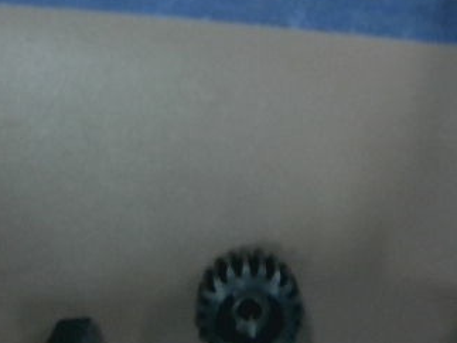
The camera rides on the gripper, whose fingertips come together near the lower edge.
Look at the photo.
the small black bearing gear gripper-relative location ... left by 10mm, then up by 18mm, then back by 22mm
